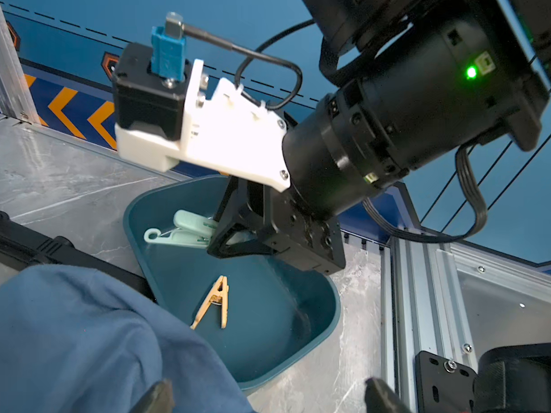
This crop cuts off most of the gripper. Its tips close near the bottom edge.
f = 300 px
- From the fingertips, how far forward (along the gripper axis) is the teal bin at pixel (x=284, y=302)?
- 22.7 cm
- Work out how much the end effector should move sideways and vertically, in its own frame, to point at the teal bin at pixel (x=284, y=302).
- 1.6 cm to the right and 15.7 cm down
